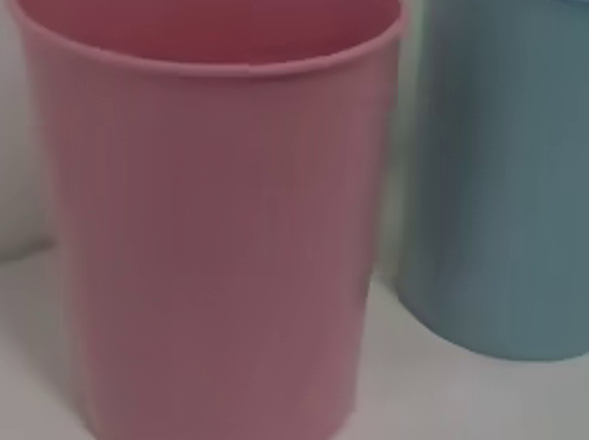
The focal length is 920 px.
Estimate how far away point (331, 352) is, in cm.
44.0
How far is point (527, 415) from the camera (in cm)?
51.2
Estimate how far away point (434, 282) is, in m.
0.55
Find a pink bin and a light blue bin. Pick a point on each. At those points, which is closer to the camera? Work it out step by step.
Pink bin: at (220, 208), depth: about 35.6 cm
Light blue bin: at (557, 124), depth: about 45.7 cm
Compare the depths: 35.6 < 45.7
Closer: pink bin
